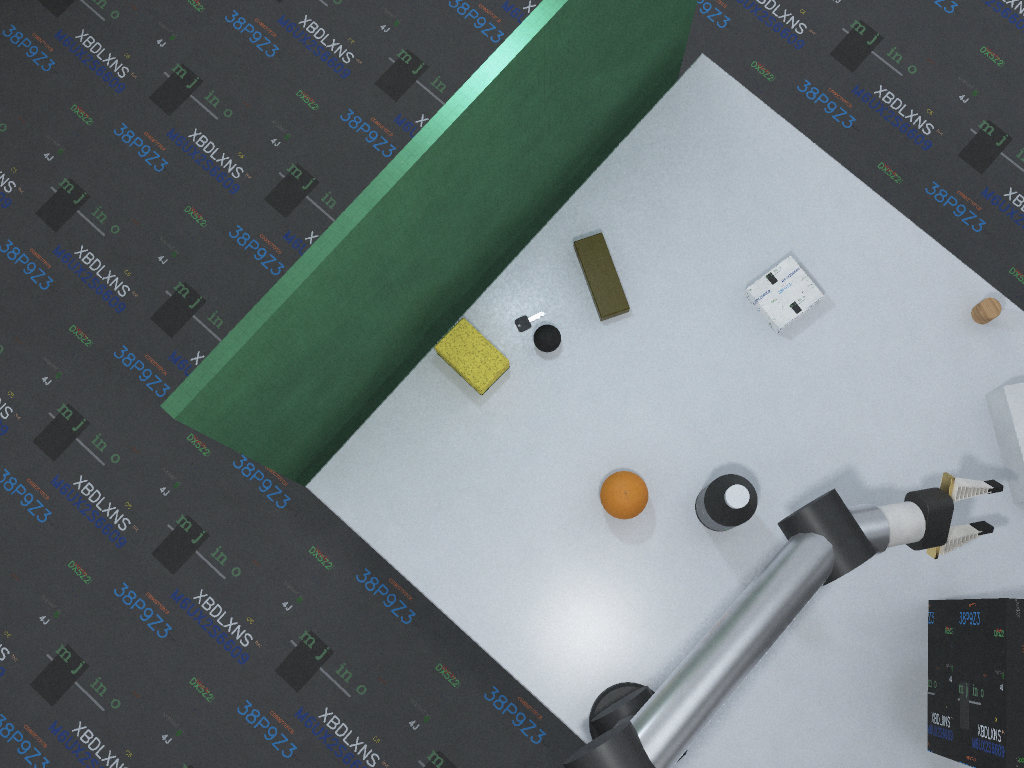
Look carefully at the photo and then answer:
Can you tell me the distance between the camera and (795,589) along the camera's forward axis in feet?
4.76

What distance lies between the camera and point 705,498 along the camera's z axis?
1661 millimetres

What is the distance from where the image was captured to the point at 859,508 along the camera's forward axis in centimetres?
154.8

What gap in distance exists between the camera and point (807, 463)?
1.78m

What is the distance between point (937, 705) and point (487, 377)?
74.7 cm

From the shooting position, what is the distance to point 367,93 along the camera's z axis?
2815 mm

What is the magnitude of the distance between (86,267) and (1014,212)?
2018 millimetres

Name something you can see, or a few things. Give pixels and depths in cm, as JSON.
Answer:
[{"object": "sponge", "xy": [472, 356], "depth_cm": 178.1}, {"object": "box", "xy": [783, 294], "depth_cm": 179.6}]

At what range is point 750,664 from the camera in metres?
1.40

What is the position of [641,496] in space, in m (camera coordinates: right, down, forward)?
(0.177, 0.154, 1.726)

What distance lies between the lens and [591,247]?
182.2 centimetres

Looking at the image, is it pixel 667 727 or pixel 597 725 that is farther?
pixel 597 725

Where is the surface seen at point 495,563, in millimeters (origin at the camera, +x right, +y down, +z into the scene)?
(-23, 251, 1770)

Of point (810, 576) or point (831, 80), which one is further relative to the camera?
point (831, 80)

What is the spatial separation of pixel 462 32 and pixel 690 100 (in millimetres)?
1087

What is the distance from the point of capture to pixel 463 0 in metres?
2.85

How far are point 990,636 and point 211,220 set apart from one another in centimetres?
188.8
